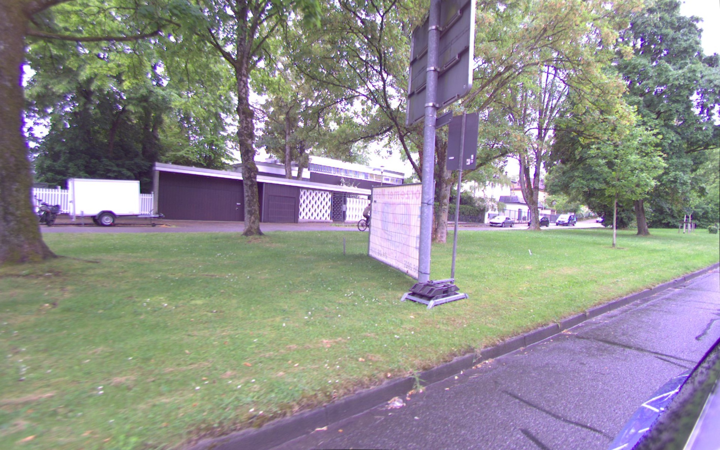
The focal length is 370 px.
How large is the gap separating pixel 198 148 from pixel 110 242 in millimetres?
22049

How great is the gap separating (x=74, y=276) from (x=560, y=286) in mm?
8455

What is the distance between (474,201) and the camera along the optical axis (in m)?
50.2

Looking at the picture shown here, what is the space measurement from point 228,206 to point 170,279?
898 inches

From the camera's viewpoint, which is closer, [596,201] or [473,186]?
[596,201]

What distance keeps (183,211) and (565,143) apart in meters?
30.9

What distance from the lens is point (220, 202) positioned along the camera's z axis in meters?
27.4

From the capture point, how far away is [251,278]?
6543 millimetres

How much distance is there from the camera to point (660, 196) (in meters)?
26.3

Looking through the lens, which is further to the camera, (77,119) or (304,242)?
(77,119)

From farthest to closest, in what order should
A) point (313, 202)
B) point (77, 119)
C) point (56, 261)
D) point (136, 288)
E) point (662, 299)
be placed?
point (313, 202) > point (77, 119) > point (662, 299) > point (56, 261) > point (136, 288)

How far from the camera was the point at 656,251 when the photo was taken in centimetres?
1540

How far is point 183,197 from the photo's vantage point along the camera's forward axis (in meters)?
25.6

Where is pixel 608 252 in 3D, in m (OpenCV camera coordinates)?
(9.26, 1.13, 13.60)

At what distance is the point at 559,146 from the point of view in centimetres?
3144

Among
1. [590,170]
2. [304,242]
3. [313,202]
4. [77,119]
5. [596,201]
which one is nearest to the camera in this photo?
[304,242]

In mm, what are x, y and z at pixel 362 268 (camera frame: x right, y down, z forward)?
(145, 980, 7883)

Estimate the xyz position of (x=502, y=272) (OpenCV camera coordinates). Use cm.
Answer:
(329, 111, 833)

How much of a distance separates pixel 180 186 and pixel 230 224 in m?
5.98

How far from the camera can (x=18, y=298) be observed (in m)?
4.52

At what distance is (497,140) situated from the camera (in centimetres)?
1339

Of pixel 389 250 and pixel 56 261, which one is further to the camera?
pixel 389 250

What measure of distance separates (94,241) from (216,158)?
23611 mm
